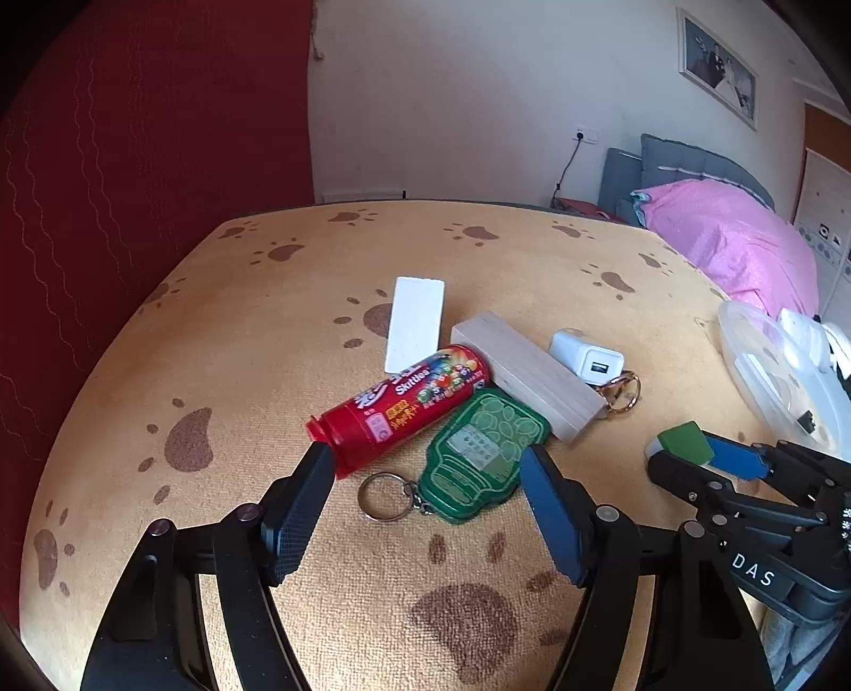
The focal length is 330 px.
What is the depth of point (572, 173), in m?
1.417
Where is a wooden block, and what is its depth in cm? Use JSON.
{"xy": [524, 370], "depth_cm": 16.0}
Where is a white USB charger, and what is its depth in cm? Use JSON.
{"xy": [592, 363], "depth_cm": 16.2}
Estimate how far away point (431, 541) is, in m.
0.122
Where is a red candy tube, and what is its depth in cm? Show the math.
Pixel: (400, 406)
Opposite edges: (386, 379), (416, 432)
Apparent span = √((416 - 386)² + (432 - 379)²) = 61 px
Real span ≈ 2.8 cm
Depth = focal length × real span / apparent span = 330 × 2.8 / 61 = 15.1 cm
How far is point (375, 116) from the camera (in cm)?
118.0
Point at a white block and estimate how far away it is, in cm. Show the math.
Pixel: (418, 298)
Opposite edges: (390, 323), (438, 329)
Apparent span = √((438 - 390)² + (329 - 323)²) = 48 px
Real span ≈ 2.9 cm
Depth = focal length × real span / apparent span = 330 × 2.9 / 48 = 19.9 cm
